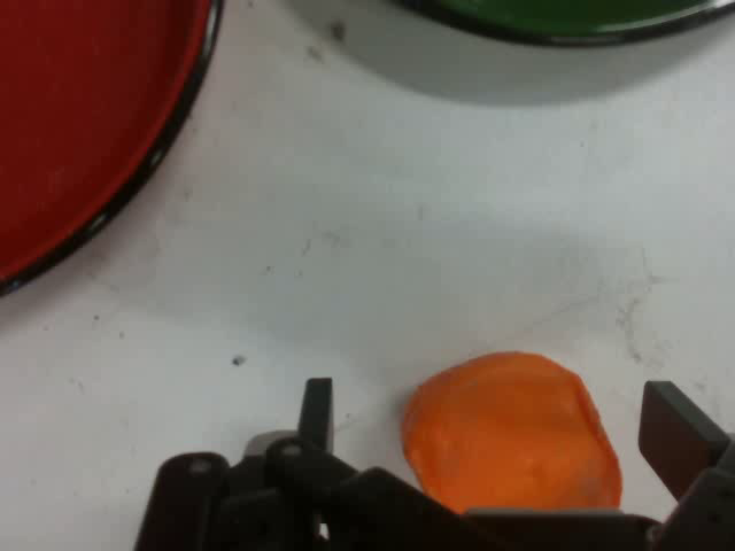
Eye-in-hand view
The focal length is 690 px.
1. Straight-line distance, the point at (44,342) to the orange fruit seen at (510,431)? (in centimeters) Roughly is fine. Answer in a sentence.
The orange fruit seen at (510,431) lies at a distance from the point at (44,342) of about 17 centimetres.
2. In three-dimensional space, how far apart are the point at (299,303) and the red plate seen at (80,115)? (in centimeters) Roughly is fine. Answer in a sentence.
The red plate seen at (80,115) lies at a distance from the point at (299,303) of about 10 centimetres.
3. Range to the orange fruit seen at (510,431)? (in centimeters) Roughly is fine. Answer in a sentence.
Judging by eye, the orange fruit seen at (510,431) is 20 centimetres from the camera.
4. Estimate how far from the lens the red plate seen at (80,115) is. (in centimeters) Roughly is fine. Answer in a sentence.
The depth of the red plate seen at (80,115) is 25 centimetres.
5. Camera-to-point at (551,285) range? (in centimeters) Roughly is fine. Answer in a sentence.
Measured from the camera, the point at (551,285) is 25 centimetres away.
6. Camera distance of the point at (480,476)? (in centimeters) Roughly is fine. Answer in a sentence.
The camera is separated from the point at (480,476) by 20 centimetres.
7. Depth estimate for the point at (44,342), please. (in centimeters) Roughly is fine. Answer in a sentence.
The camera's distance to the point at (44,342) comes out to 25 centimetres.
